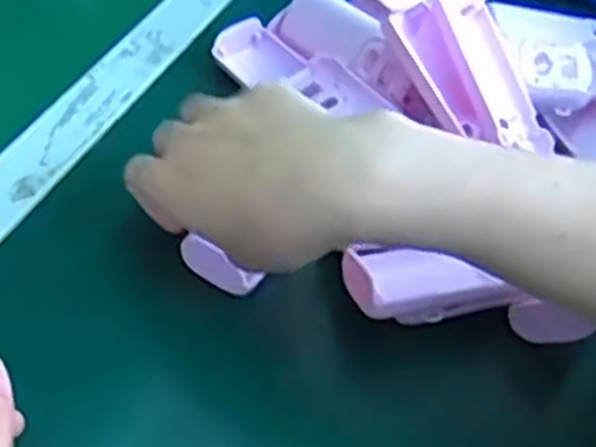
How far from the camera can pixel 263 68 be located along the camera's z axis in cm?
55.3

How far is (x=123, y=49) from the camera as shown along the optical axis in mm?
555

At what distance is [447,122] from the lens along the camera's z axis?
0.48m

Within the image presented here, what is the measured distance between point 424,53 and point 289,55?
0.09m

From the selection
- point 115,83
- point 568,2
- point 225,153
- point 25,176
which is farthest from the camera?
point 568,2

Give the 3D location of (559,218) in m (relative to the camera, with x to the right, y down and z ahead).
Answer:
(0.091, -0.002, 0.314)

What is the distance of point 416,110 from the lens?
0.50 metres

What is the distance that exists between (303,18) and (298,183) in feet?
0.81

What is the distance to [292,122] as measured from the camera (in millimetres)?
346

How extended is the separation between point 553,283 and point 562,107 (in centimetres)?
21.0

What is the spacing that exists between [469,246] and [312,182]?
0.201ft

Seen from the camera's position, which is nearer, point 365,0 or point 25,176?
point 25,176

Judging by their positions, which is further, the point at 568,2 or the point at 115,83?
the point at 568,2

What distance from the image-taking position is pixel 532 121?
490mm

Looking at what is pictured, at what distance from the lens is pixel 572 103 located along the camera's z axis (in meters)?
0.50

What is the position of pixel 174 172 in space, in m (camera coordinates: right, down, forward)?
(-0.053, -0.022, 0.363)

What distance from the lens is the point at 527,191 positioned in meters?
0.31

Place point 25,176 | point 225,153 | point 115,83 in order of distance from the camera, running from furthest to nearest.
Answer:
point 115,83, point 25,176, point 225,153

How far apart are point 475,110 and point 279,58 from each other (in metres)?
0.14

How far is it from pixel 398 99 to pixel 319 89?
1.89 inches

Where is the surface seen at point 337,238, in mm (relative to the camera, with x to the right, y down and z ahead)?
(14, 6, 328)

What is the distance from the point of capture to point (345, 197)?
31.8cm
